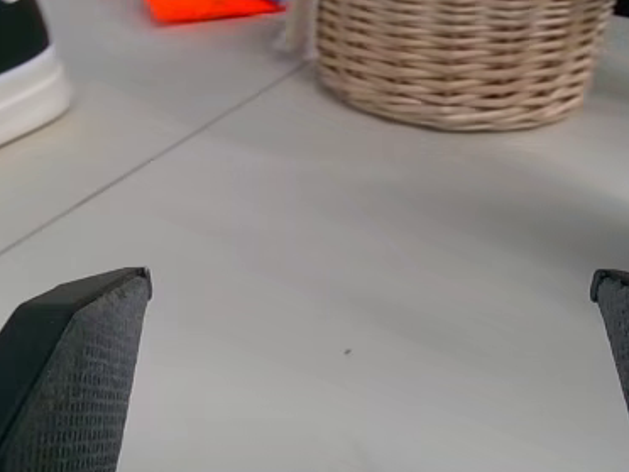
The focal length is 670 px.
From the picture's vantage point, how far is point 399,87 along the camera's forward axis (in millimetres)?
404

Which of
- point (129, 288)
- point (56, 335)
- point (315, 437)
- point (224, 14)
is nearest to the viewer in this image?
point (56, 335)

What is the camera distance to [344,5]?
40.9 cm

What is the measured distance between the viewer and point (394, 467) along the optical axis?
20.7cm

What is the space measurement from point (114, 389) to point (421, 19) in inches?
13.30

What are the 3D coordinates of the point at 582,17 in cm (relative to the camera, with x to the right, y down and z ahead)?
(15.8, -12.9, 39.5)

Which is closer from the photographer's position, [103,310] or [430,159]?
[103,310]

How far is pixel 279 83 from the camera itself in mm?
456

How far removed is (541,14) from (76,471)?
14.77 inches

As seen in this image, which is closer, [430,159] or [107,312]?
[107,312]

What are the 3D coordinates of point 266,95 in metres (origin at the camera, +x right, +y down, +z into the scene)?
(-0.031, -0.092, 0.439)

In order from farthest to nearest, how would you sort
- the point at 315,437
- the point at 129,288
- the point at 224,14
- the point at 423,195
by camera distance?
the point at 224,14 > the point at 423,195 > the point at 315,437 > the point at 129,288

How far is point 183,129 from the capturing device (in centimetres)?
39.4

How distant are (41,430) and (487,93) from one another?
14.63 inches

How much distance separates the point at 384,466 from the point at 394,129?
0.245m

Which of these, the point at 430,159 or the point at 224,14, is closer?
the point at 430,159

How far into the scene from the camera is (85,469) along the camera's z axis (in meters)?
0.075

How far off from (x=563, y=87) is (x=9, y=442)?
41.7 cm

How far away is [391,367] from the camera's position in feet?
0.799

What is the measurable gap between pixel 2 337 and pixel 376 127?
1.160 ft

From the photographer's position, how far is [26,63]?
36.8 cm

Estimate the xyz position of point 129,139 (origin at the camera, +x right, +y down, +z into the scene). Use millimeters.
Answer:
(-105, -55, 382)

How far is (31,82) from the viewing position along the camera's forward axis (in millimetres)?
372
